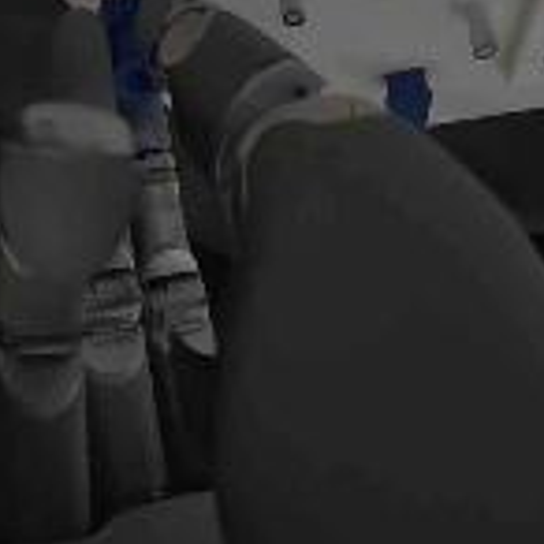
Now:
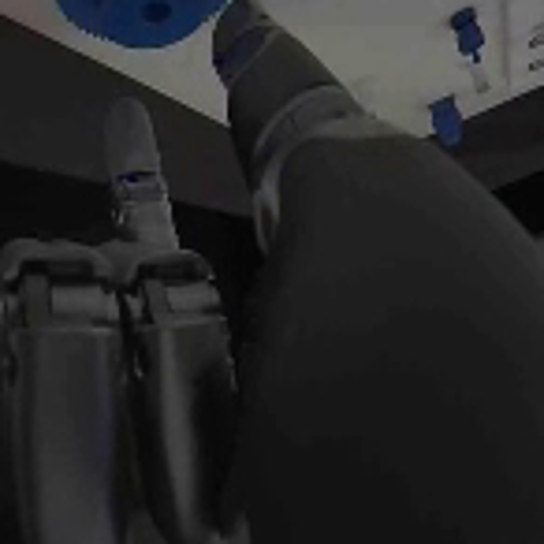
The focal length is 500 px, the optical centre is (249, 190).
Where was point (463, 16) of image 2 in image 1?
out of view
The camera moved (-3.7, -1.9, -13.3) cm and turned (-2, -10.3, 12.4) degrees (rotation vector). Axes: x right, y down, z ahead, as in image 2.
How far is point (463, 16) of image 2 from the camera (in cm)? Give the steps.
Match in image 1: out of view, so can't triangulate
Depth by eye ≈ 23.2 cm
